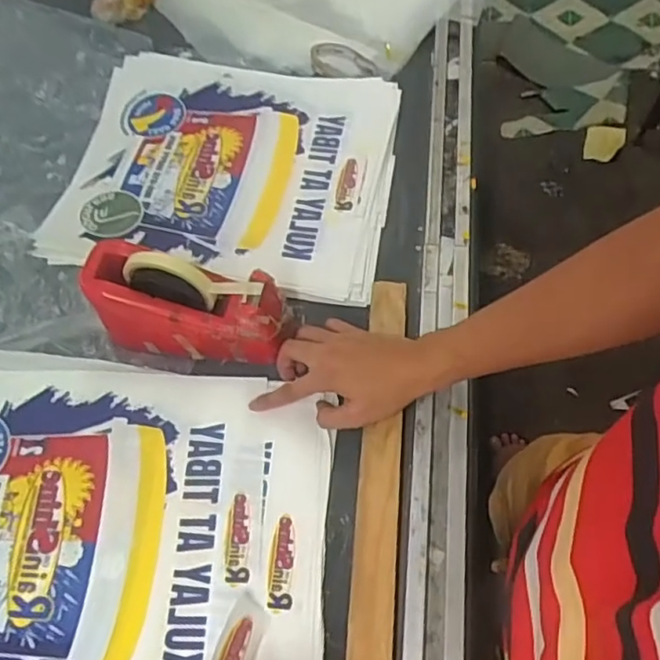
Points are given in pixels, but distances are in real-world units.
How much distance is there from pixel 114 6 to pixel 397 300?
0.72 metres

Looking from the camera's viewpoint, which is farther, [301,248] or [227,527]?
[301,248]

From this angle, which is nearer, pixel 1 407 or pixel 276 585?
pixel 276 585

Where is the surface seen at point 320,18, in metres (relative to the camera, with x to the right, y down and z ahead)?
(-0.014, -0.485, 0.965)

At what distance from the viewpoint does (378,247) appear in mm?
724

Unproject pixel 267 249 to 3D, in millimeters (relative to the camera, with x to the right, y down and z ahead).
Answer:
(-73, -94, 726)

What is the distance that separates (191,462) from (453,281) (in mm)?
338

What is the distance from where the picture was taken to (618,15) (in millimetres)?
2062

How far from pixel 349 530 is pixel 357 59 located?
0.67m

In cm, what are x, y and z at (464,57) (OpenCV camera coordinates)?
(19.3, -39.0, 88.8)

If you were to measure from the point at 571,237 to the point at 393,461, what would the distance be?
1294 mm

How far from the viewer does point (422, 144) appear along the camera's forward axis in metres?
0.79

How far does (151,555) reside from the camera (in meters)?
0.57

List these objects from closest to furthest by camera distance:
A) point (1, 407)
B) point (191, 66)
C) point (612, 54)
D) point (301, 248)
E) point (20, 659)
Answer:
1. point (20, 659)
2. point (1, 407)
3. point (301, 248)
4. point (191, 66)
5. point (612, 54)

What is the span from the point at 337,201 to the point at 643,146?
136.2 centimetres

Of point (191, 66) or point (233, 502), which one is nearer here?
point (233, 502)

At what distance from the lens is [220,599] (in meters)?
0.55

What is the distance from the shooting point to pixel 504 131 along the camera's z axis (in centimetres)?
186.8

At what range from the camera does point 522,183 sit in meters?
1.75

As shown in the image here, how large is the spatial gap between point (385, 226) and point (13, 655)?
0.57m

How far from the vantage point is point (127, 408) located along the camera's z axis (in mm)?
636

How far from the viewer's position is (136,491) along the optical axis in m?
0.60

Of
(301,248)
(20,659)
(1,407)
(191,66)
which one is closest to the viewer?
(20,659)
